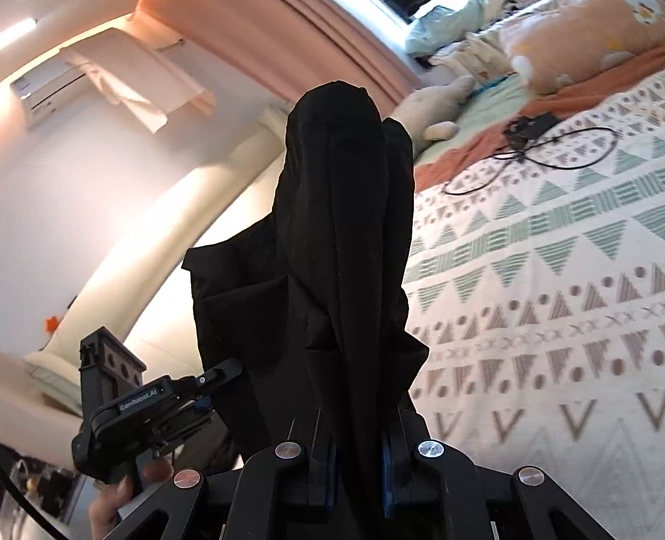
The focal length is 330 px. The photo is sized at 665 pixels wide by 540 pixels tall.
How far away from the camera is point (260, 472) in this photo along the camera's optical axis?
67mm

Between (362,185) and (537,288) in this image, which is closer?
(362,185)

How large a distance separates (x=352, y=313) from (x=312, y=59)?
174.2 cm

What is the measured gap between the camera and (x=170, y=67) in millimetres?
1340

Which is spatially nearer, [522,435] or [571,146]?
[522,435]

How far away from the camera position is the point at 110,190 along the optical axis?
118.9 cm

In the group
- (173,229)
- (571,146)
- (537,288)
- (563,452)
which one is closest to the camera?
(563,452)

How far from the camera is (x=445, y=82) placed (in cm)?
131.8

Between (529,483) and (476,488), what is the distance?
0.60 inches

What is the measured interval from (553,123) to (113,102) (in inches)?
67.91

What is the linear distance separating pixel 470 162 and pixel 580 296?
58.6 centimetres

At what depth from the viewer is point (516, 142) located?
25.18 inches

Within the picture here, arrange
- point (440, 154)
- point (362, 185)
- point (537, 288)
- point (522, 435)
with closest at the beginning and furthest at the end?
point (362, 185), point (522, 435), point (537, 288), point (440, 154)

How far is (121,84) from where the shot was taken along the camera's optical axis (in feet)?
3.64

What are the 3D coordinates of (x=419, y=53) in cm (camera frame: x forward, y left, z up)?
(153.0, -46.6, 125.0)

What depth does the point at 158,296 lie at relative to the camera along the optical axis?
1.11 metres

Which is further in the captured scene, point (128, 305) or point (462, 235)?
point (128, 305)

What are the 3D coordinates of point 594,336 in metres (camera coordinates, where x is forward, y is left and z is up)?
(0.259, -0.275, -0.064)

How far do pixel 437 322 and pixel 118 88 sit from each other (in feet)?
5.35

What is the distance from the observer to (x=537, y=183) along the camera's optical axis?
1.676 ft

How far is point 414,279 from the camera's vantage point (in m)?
0.63

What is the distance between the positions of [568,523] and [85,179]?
165.0 cm

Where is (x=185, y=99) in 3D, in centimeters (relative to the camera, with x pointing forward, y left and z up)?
(134.0, 72.3, 84.4)
